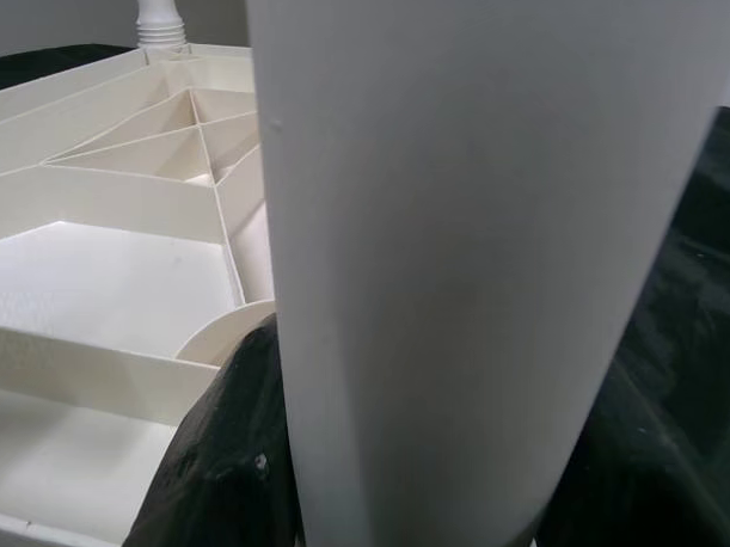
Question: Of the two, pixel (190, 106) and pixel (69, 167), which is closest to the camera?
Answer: pixel (69, 167)

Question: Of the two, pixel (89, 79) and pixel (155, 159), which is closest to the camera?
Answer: pixel (155, 159)

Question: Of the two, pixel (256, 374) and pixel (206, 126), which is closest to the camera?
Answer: pixel (256, 374)

